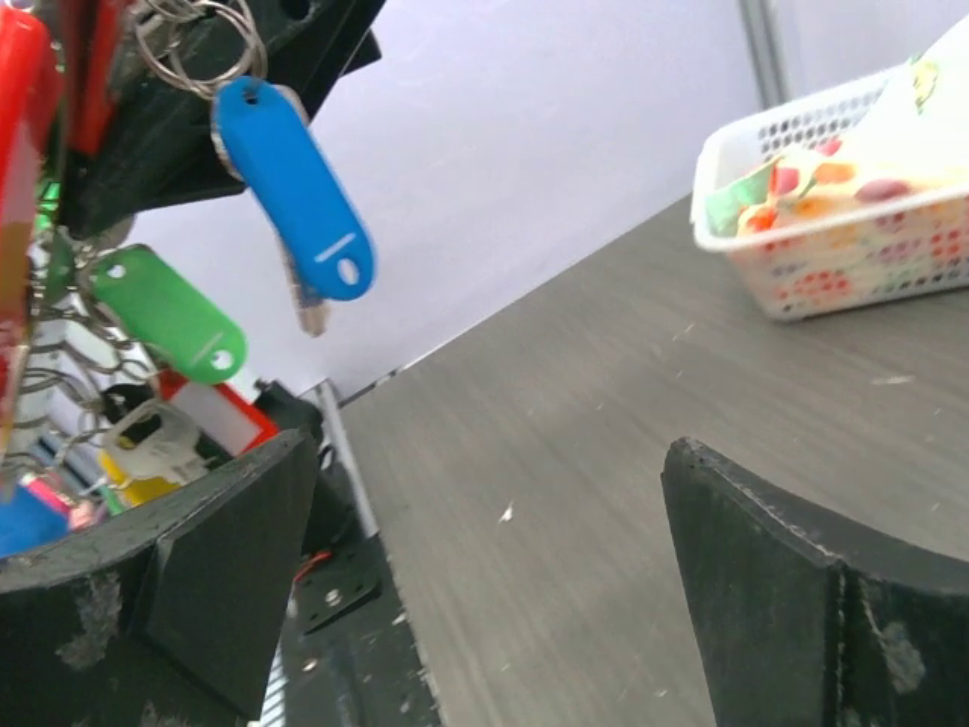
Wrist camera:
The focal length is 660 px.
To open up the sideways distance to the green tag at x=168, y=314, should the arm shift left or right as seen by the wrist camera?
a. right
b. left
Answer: a.
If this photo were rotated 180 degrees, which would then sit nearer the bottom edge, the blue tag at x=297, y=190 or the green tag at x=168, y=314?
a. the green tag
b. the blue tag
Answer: b.
